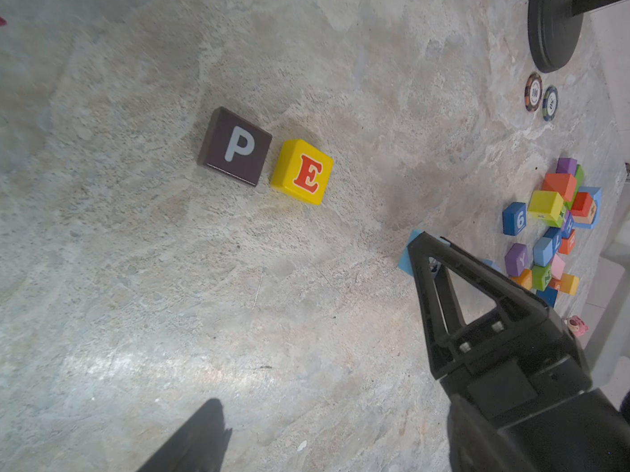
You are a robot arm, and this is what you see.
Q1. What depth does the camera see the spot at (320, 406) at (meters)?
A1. Roughly 0.244 m.

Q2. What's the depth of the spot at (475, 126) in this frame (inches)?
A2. The spot at (475, 126) sits about 11.4 in away.

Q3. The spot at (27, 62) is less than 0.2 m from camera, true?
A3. yes

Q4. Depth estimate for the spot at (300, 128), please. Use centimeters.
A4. It's about 19.1 cm away.

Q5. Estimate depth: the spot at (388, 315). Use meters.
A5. Somewhere near 0.270 m.

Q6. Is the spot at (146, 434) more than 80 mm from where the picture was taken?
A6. yes

